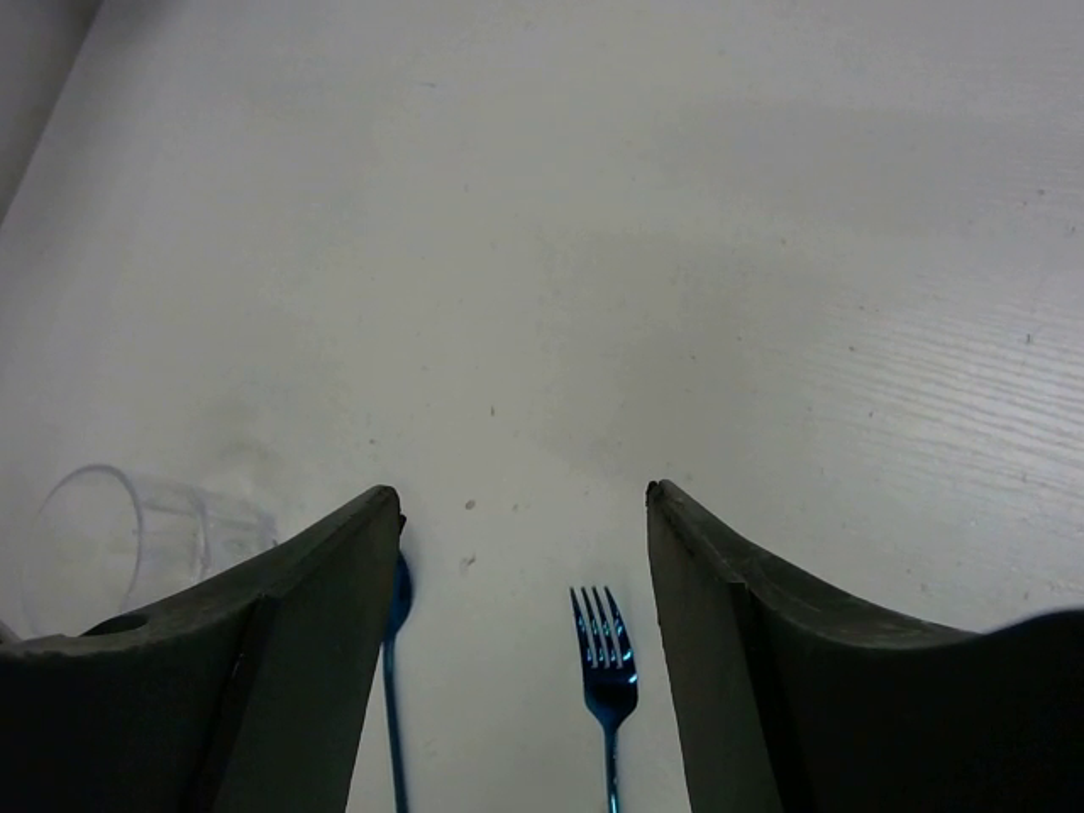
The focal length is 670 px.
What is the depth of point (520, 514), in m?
0.31
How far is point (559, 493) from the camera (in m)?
0.31
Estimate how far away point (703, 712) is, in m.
0.10
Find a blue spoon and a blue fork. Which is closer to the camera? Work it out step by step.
Blue spoon: pixel (393, 678), depth ≈ 32.2 cm
Blue fork: pixel (603, 673), depth ≈ 27.9 cm
Comparison: 27.9 < 32.2
Answer: blue fork
